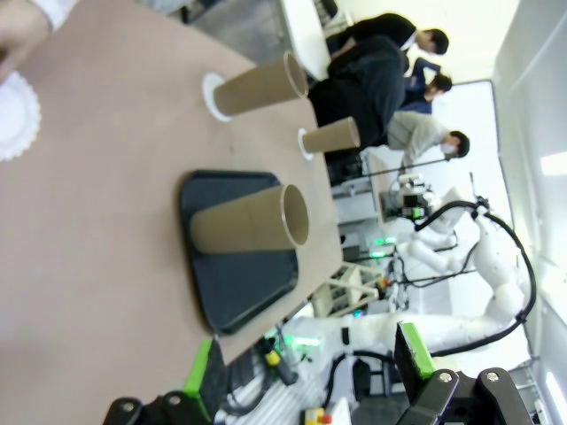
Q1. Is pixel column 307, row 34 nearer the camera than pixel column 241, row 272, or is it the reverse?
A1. Depth-wise, of pixel column 307, row 34 and pixel column 241, row 272, the nearer is pixel column 241, row 272.

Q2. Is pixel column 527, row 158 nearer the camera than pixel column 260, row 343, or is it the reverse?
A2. Depth-wise, of pixel column 527, row 158 and pixel column 260, row 343, the nearer is pixel column 260, row 343.

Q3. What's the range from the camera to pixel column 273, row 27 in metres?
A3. The camera sees pixel column 273, row 27 at a depth of 2.83 m.

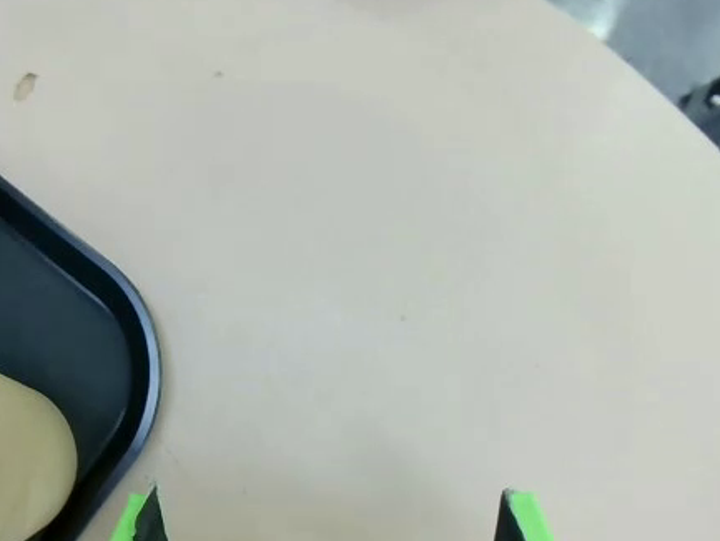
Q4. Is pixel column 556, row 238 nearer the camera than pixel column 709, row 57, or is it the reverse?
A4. Depth-wise, of pixel column 556, row 238 and pixel column 709, row 57, the nearer is pixel column 556, row 238.

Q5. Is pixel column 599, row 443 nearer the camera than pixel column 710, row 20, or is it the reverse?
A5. Depth-wise, of pixel column 599, row 443 and pixel column 710, row 20, the nearer is pixel column 599, row 443.

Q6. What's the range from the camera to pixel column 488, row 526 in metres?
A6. The camera sees pixel column 488, row 526 at a depth of 0.25 m.

